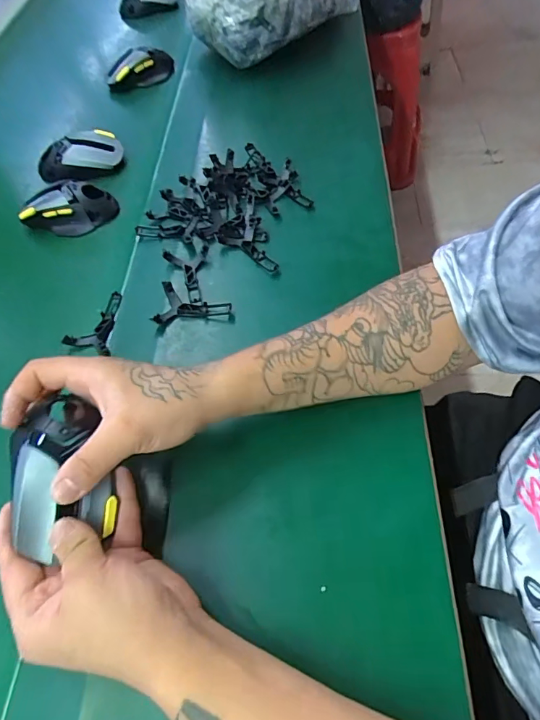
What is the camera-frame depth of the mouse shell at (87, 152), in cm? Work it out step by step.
Opposite edges: (38, 163), (124, 150)
True span parallel to the image plane: about 11.8 cm
Apparent span = sqrt((124 - 38)^2 + (163 - 150)^2) = 87 px
Focal length: about 450 px
Distance = focal length * true span / apparent span = 450 * 11.8 / 87 = 61.0 cm
